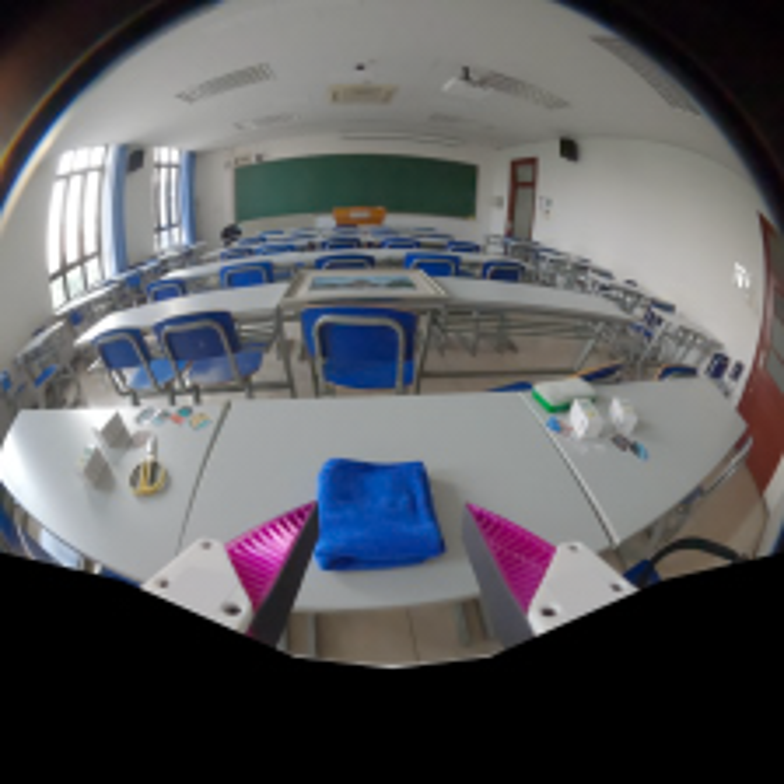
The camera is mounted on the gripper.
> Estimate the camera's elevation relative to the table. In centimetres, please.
34.9 cm
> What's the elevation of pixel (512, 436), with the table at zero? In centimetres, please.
0.0 cm
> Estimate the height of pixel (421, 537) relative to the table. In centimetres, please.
3.8 cm
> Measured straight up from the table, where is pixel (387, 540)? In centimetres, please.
3.9 cm
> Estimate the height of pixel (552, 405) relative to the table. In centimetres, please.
1.8 cm
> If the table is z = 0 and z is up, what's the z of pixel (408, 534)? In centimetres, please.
4.0 cm
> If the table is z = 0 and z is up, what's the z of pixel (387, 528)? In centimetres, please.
4.2 cm
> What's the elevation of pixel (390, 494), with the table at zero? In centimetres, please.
3.5 cm
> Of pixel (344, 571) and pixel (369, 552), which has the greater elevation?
pixel (369, 552)
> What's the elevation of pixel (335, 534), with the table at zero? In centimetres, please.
4.0 cm
